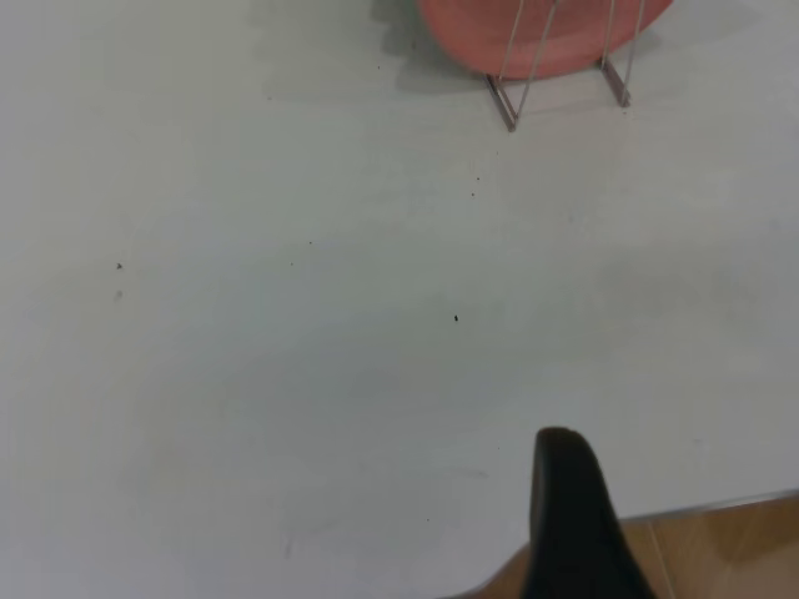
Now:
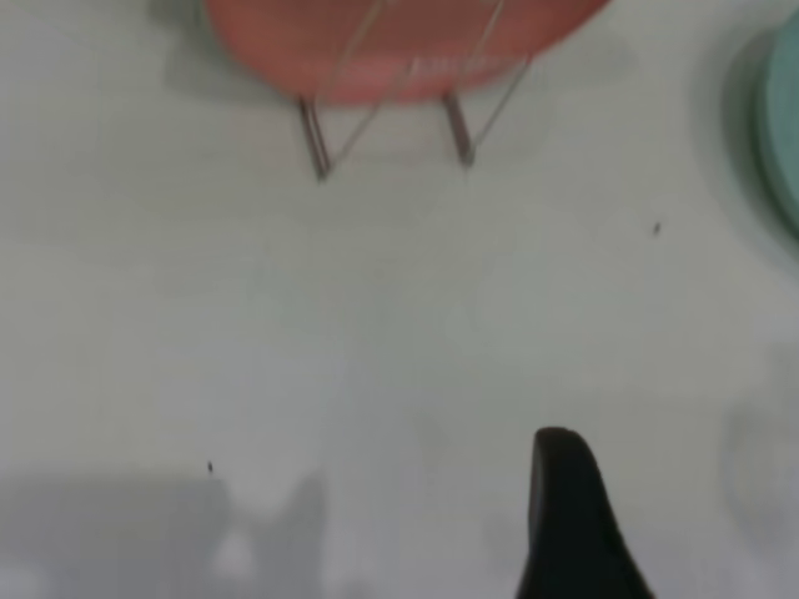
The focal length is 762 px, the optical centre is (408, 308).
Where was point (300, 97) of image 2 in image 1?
[489, 79]
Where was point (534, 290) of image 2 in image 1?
[696, 184]
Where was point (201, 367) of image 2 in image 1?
[439, 254]
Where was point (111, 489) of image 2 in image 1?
[388, 330]
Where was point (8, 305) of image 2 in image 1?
[313, 225]
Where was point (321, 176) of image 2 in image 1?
[511, 129]
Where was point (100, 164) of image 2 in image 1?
[361, 140]
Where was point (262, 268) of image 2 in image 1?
[474, 190]
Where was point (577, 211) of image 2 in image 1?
[726, 126]
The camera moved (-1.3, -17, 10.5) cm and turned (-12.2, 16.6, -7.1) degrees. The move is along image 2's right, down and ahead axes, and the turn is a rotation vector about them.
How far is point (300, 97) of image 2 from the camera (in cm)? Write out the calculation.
Same point in image 1: (489, 79)
Lens distortion: small
With the camera's turn undone = (489, 79) rotated by (12.2, -16.6, 7.1) degrees = (305, -117)
Disparity in y = -117 - 97 = -214 px
Pixels from centre = -117 - 308 = -425 px
Depth = (focal length · move down - pixels from centre · move ahead) / disparity = (762 · (-17) - (-425) · 10.5) / (-214) = (-12954 - (-4462.5)) / (-214) = -8491.5 / (-214) = 39.7 cm
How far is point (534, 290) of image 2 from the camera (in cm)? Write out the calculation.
Same point in image 1: (696, 184)
Lens distortion: small
With the camera's turn undone = (696, 184) rotated by (12.2, -16.6, 7.1) degrees = (494, 46)
Disparity in y = 46 - 290 = -244 px
Pixels from centre = 46 - 308 = -262 px
Depth = (focal length · move down - pixels from centre · move ahead) / disparity = (762 · (-17) - (-262) · 10.5) / (-244) = (-12954 - (-2751)) / (-244) = -10203 / (-244) = 41.8 cm
